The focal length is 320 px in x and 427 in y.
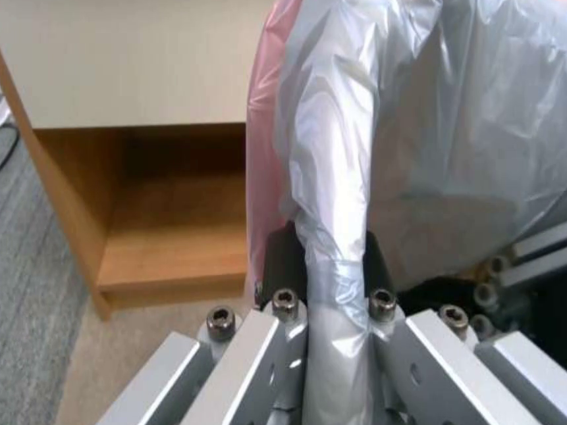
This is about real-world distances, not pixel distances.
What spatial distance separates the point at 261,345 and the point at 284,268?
1.33 inches

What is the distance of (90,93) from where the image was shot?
1.046 feet

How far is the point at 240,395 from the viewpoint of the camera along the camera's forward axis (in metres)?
0.069

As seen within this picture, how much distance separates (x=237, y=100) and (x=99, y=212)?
0.291 metres

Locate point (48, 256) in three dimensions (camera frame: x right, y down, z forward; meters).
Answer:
(-0.427, 0.060, 0.583)

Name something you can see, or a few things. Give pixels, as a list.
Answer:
- garbage bag [331,197]

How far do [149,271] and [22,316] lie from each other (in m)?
0.217

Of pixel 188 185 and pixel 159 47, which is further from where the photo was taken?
pixel 188 185

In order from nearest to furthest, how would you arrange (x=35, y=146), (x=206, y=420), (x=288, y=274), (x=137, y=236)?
(x=206, y=420) → (x=288, y=274) → (x=35, y=146) → (x=137, y=236)

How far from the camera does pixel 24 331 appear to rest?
500 mm

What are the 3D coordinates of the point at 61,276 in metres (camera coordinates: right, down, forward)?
(-0.387, 0.084, 0.560)

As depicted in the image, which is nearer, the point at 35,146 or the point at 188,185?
the point at 35,146

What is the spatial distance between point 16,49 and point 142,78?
0.102 meters

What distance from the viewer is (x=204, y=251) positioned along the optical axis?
0.532m

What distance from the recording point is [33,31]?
278 millimetres

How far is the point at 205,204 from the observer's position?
0.593 metres

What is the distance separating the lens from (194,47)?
0.310 metres

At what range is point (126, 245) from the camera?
524mm
